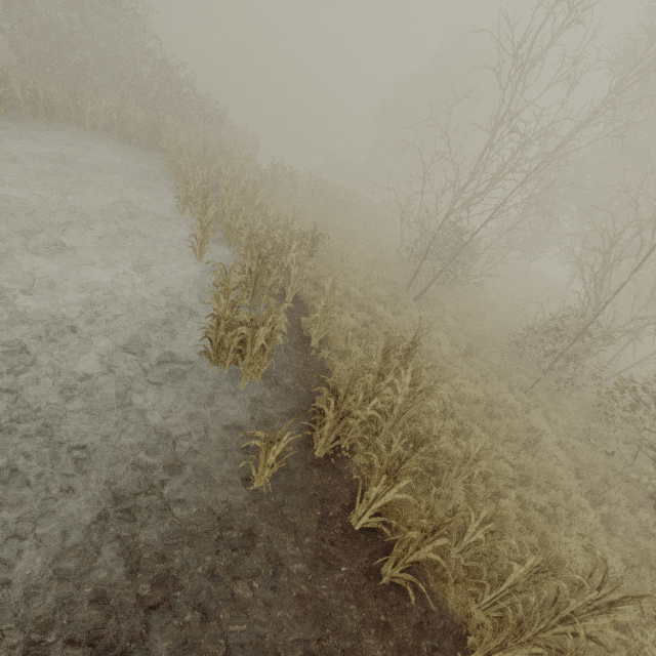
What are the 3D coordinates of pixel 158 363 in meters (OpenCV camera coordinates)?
(-3.28, 0.68, 6.34)

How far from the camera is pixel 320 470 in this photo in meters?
5.53

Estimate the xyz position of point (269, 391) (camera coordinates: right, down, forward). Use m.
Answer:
(-1.20, 1.28, 6.68)

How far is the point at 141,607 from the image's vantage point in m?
3.48

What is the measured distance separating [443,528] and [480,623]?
1.68 metres

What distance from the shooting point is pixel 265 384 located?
6793 millimetres

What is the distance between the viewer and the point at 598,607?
3676 mm

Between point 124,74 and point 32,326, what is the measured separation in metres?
28.9

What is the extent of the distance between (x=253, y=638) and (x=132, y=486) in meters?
2.35

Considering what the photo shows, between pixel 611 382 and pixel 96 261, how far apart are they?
16.7m

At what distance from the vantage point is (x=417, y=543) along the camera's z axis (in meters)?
3.80

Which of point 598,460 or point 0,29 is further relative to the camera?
point 0,29

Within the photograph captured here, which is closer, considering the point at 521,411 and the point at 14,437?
the point at 14,437

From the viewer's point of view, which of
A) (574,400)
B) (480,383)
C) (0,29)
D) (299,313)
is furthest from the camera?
(0,29)

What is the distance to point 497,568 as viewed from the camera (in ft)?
15.6

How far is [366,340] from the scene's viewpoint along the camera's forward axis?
9.09 m

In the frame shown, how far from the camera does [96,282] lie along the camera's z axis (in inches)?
306

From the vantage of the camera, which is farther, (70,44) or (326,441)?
(70,44)

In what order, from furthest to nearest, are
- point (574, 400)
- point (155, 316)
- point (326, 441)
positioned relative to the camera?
point (574, 400)
point (155, 316)
point (326, 441)

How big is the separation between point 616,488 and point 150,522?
8.99 meters

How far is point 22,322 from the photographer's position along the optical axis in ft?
19.9
